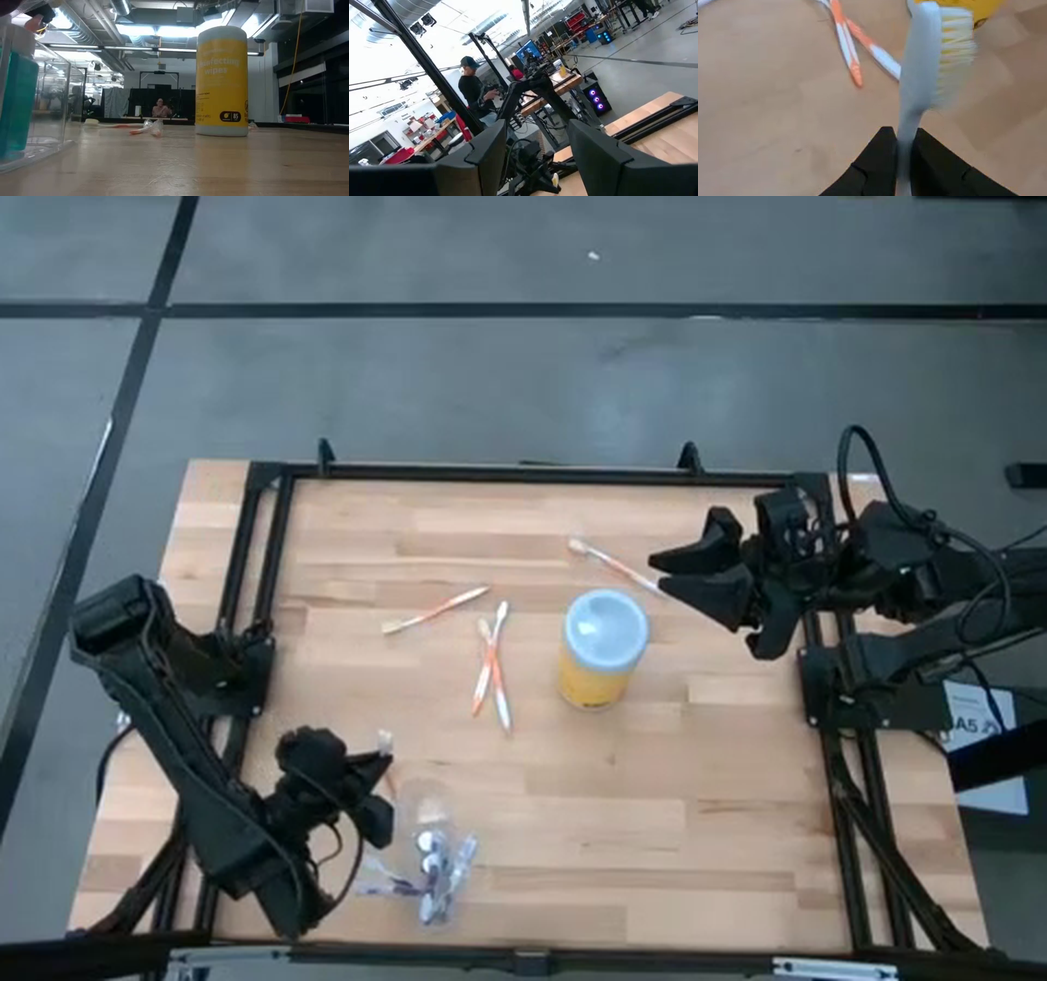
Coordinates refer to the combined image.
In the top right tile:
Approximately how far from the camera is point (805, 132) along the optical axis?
0.885ft

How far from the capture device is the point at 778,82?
0.285m

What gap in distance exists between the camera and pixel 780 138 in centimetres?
26.0

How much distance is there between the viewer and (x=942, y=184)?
6.7cm

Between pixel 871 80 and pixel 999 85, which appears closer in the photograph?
pixel 871 80

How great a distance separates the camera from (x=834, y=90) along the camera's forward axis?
0.985ft

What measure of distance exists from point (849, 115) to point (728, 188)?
11.8 centimetres

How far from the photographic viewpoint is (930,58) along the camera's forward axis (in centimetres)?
8.0

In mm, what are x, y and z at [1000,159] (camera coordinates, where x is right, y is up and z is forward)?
(134, -64, 324)

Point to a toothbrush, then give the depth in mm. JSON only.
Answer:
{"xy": [920, 69], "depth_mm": 82}

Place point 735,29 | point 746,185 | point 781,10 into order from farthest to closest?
1. point 781,10
2. point 735,29
3. point 746,185

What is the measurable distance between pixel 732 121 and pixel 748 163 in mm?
39

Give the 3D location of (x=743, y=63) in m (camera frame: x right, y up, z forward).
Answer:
(-0.121, 0.033, 0.283)

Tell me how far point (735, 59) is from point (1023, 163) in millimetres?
312

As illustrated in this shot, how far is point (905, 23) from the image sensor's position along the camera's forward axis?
0.383 meters

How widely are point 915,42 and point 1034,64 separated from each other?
1.337ft

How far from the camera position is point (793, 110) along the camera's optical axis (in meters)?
0.276

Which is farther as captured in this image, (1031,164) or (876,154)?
(1031,164)
